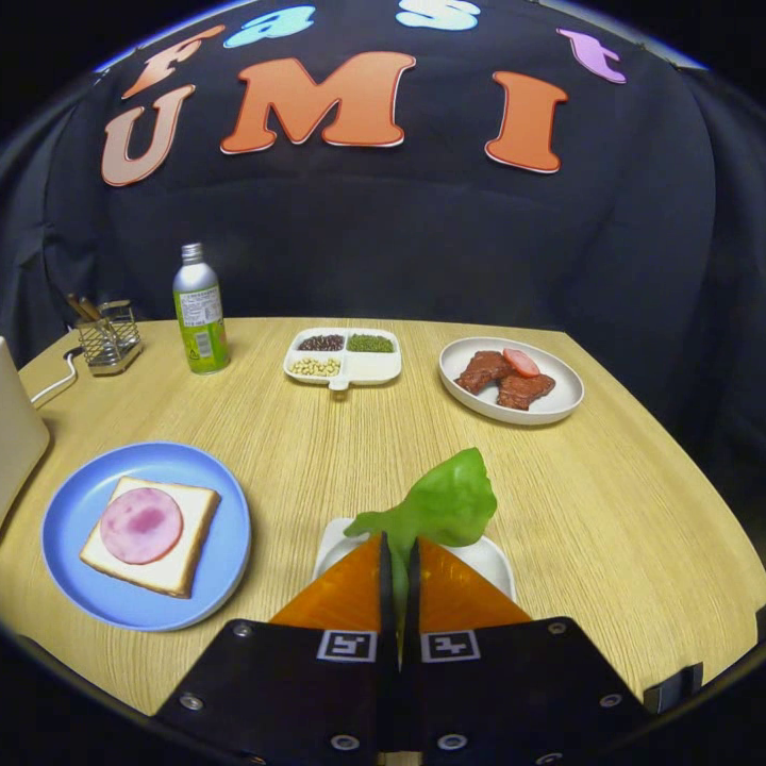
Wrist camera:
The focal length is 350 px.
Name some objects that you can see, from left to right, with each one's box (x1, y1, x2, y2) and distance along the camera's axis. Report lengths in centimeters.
white bread slice: [80, 477, 220, 598], 17.0 cm
pink ham slice: [100, 487, 183, 564], 19.4 cm
green silver bottle: [173, 244, 230, 374], 36.5 cm
white divided tray: [282, 328, 402, 390], 45.8 cm
white round plate: [311, 518, 516, 602], 21.7 cm
white round plate: [439, 337, 584, 426], 44.3 cm
brown fried meat: [455, 351, 513, 395], 45.5 cm
brown fried meat: [497, 373, 555, 411], 42.8 cm

